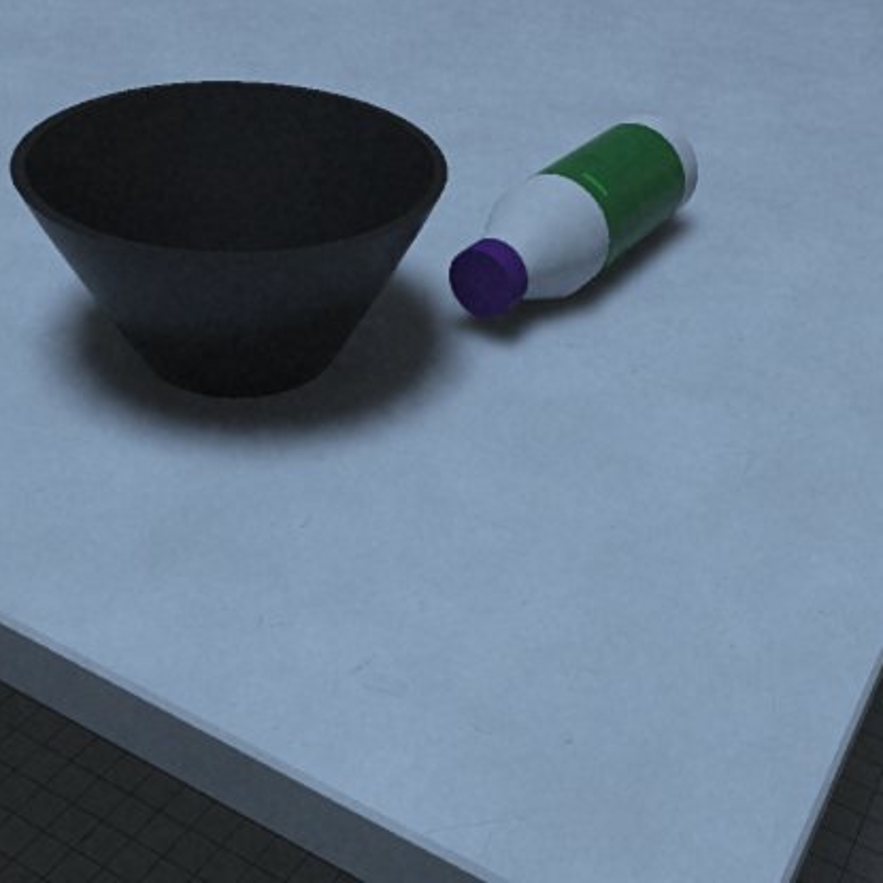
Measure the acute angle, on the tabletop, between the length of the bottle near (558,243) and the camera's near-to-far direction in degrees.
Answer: 31 degrees
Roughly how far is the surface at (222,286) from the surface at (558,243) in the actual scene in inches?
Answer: 6.4in
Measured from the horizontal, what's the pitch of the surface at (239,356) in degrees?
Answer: 63 degrees
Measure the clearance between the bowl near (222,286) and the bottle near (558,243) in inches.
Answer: 1.1in
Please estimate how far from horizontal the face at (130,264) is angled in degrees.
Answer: 66 degrees
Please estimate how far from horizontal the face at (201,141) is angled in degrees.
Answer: 64 degrees
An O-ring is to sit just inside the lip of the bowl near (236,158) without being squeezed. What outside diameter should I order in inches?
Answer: 5.7in
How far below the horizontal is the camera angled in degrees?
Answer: 36 degrees
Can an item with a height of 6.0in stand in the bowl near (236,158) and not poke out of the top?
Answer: no
